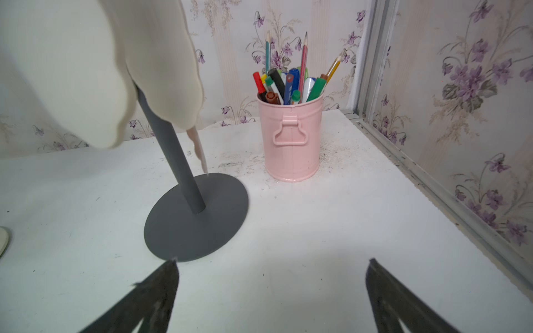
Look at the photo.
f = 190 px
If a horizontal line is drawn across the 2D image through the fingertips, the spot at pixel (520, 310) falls below it.
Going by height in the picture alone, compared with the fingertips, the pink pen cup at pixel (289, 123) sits higher.
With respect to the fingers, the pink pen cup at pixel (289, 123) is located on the right.
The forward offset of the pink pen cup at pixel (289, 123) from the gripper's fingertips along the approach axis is 6.5 inches.
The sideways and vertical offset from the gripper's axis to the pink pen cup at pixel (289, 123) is 1.0 inches right and 1.1 inches up.
